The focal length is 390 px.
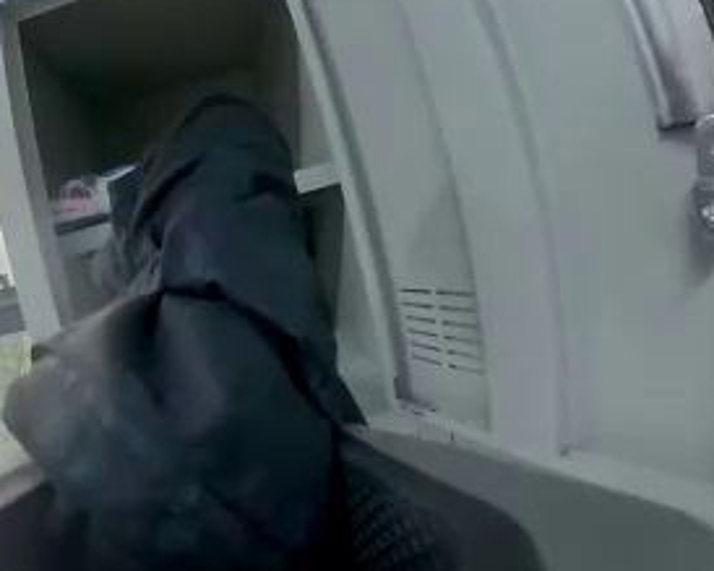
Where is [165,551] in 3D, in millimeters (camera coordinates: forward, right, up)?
(71, -36, -58)

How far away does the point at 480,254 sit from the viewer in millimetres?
231

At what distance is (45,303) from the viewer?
0.234 m

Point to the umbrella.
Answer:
(191, 402)

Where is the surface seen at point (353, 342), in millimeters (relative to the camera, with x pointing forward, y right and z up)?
(507, -4, -72)

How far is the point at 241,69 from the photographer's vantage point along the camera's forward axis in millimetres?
595

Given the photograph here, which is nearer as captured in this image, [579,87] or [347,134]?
[579,87]

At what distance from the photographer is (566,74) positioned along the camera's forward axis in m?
0.171

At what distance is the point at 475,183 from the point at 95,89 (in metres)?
0.550

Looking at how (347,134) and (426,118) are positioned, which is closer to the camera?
(426,118)

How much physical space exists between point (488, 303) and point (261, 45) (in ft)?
1.505

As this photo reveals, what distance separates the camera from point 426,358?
0.317 metres

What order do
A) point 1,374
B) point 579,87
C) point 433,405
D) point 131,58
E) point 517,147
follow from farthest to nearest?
point 1,374, point 131,58, point 433,405, point 517,147, point 579,87

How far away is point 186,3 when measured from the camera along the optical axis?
317 mm

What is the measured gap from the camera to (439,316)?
29.3 centimetres

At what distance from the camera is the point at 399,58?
9.14 inches

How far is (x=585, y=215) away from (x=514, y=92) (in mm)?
68

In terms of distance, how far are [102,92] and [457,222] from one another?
21.91 inches
